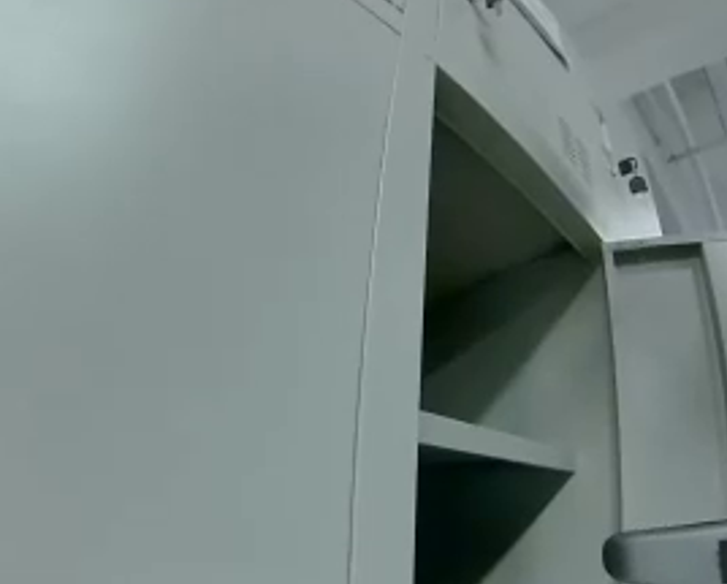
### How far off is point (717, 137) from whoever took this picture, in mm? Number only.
4210

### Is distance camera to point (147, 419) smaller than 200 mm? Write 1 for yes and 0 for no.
1

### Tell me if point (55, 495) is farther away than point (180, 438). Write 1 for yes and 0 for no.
0

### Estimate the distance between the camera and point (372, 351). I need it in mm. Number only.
154

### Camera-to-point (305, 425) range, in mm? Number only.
127

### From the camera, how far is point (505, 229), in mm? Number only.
414

